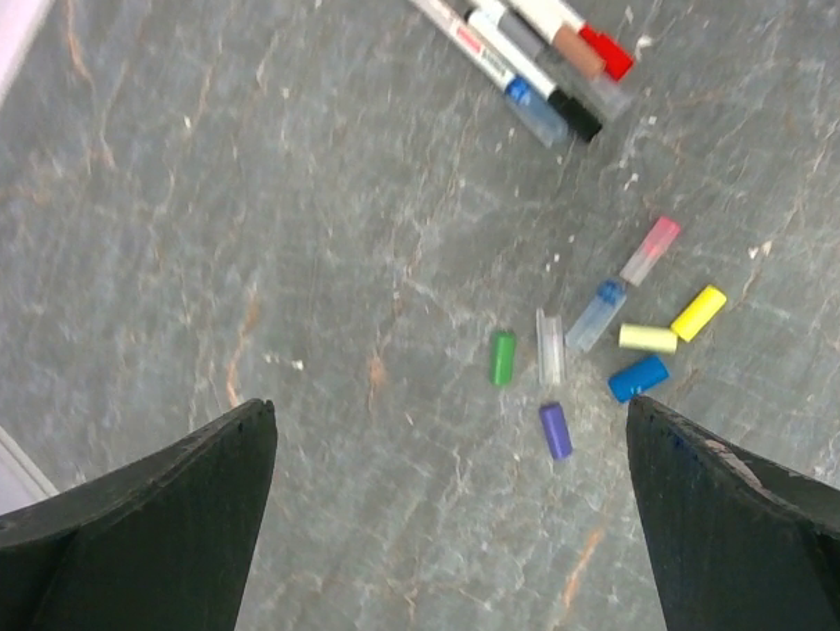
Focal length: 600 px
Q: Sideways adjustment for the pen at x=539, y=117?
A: right by 5.0 centimeters
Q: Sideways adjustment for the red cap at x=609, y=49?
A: right by 8.4 centimeters
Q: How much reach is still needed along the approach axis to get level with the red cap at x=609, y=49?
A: 23.7 centimeters
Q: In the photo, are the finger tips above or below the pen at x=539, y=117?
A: below
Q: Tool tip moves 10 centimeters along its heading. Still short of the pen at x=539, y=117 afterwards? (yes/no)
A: yes
